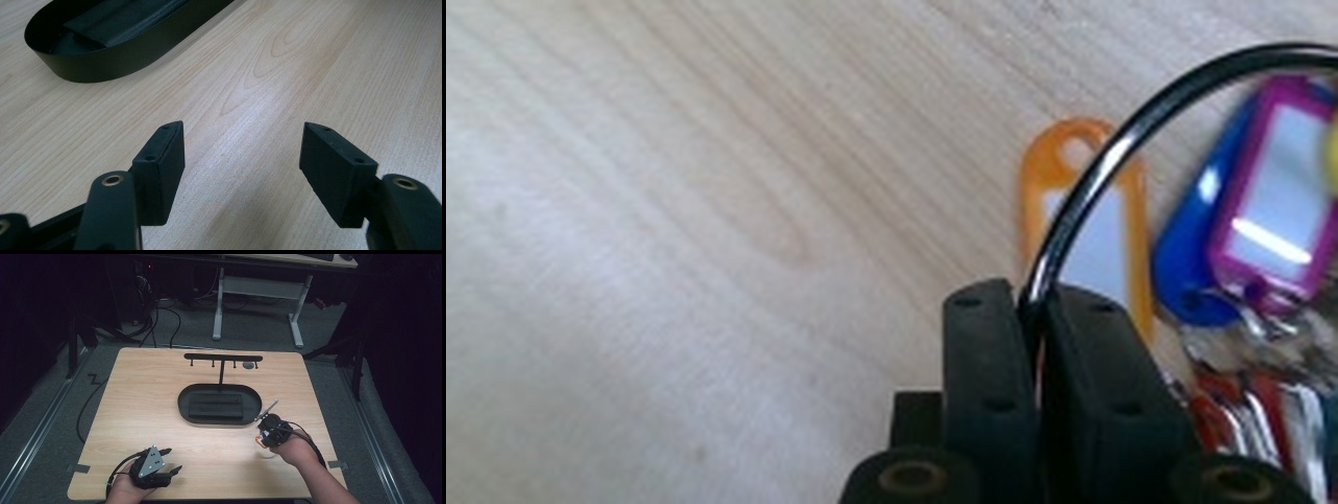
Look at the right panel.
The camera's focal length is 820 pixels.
(1) depth from camera for the wooden bench at pixel (541, 155)
Report lengths in centimeters.
Solution: 15.3 centimeters
(2) depth from camera for the spot at (783, 306)
Report lengths in centimeters.
Solution: 15.1 centimeters
(3) depth from camera for the spot at (944, 190)
Report lengths in centimeters.
Solution: 14.9 centimeters
(4) depth from camera for the spot at (519, 159)
Report lengths in centimeters.
Solution: 15.3 centimeters
(5) depth from camera for the spot at (654, 408)
Report lengths in centimeters.
Solution: 15.2 centimeters
(6) depth from camera for the spot at (1177, 212)
Report lengths in centimeters.
Solution: 14.6 centimeters
(7) What's the camera's distance to the spot at (740, 43)? Report lengths in centimeters.
Solution: 15.1 centimeters
(8) Distance of the wooden bench at pixel (541, 155) relative to the spot at (654, 408)? Report lengths in centimeters.
Solution: 4.9 centimeters
